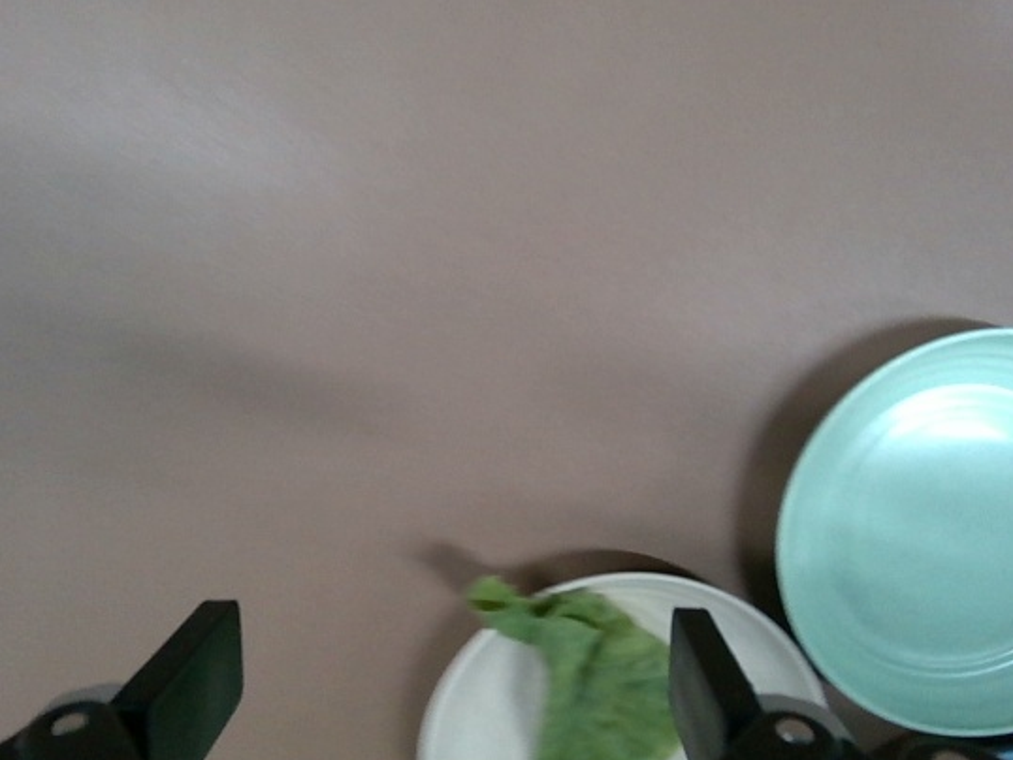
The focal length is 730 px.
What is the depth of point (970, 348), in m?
0.328
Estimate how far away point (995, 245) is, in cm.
34.4
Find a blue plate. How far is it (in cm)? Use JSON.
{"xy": [938, 529], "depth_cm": 35.3}
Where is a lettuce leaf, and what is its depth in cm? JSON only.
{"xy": [607, 734], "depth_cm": 36.2}
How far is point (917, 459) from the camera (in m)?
0.348
